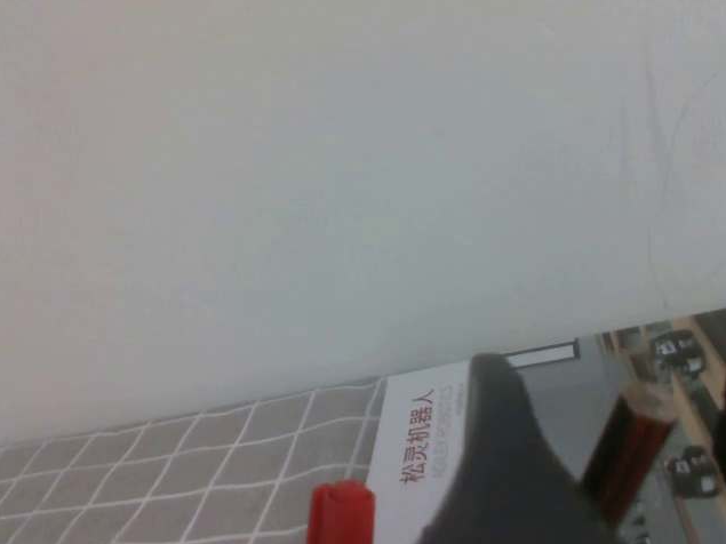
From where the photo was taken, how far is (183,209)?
0.432 meters

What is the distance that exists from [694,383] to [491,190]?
0.467 ft

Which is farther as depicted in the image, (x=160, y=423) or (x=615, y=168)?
(x=160, y=423)

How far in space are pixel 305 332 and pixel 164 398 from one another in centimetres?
13.4

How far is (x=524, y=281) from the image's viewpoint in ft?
1.323

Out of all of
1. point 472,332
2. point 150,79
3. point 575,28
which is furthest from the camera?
point 472,332

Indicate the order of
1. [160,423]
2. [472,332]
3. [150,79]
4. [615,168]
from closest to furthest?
[615,168]
[150,79]
[472,332]
[160,423]

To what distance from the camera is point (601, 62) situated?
34.2 cm

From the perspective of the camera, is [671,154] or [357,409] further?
[357,409]

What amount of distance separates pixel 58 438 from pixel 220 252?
0.750 ft

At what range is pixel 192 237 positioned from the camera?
44.0 cm

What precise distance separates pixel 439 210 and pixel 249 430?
0.188m

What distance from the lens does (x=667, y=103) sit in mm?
345

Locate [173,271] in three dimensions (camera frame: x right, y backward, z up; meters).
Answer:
(-0.125, -0.456, 0.000)

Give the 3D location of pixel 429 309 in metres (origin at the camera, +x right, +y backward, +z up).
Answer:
(0.041, -0.425, -0.023)

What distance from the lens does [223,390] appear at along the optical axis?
1.619 feet

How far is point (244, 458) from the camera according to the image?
1.375 ft

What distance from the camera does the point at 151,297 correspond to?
47.0cm

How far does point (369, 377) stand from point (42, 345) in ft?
0.819

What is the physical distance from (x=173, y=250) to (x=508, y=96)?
230 millimetres

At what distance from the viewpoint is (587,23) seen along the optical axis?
1.102 feet

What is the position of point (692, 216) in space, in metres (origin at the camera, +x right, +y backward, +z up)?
(0.172, -0.367, 0.029)

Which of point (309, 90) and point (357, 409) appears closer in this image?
point (309, 90)
